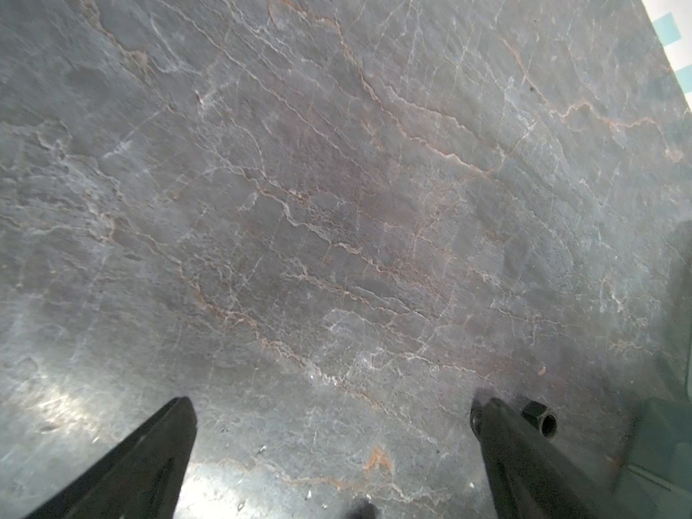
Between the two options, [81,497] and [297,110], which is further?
[297,110]

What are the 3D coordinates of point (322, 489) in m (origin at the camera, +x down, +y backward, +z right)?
(0.110, -0.151, -0.012)

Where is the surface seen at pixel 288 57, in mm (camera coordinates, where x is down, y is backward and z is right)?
(-96, -144, -30)

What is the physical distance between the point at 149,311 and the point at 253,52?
4.81 inches

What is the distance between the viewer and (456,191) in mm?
188

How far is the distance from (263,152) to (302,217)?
0.035 metres

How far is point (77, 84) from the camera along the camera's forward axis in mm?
109

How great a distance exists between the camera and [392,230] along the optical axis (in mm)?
169

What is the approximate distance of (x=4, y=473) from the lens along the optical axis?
10.1 centimetres

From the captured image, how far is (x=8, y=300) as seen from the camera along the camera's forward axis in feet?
0.332

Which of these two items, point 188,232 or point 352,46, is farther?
point 352,46

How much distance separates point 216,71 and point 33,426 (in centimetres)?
15.3

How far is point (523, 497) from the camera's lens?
0.248 ft

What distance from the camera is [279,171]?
14.2 cm

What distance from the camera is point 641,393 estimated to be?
0.275 m

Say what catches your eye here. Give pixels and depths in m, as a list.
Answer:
- lone black nut [540, 418]: 0.202 m

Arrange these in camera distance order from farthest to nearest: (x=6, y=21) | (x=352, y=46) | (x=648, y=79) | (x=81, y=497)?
(x=648, y=79) → (x=352, y=46) → (x=6, y=21) → (x=81, y=497)

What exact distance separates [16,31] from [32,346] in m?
0.111
